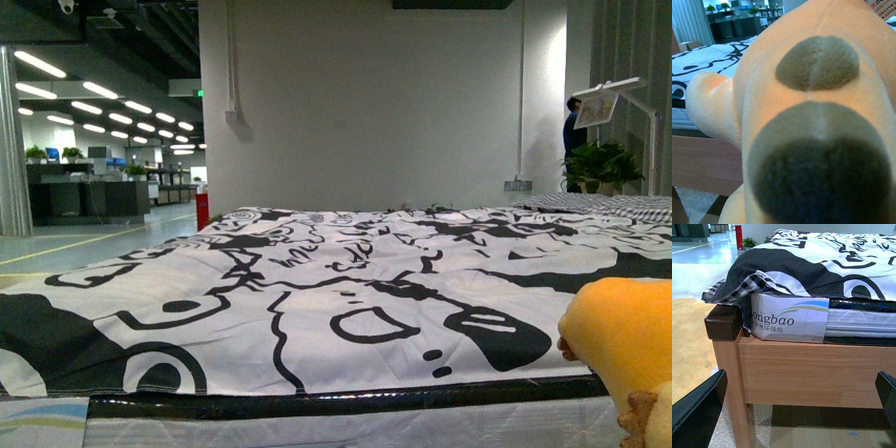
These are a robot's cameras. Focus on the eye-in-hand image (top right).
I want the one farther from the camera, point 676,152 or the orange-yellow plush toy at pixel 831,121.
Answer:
Looks like point 676,152.
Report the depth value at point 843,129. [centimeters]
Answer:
Roughly 10.3 centimeters.
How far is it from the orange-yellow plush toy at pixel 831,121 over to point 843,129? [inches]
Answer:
Estimated: 0.3 inches.
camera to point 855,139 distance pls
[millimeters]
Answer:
Roughly 102 millimeters from the viewpoint.
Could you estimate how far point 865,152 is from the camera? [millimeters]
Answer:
Looks like 101 millimeters.
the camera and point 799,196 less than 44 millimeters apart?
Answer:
No.
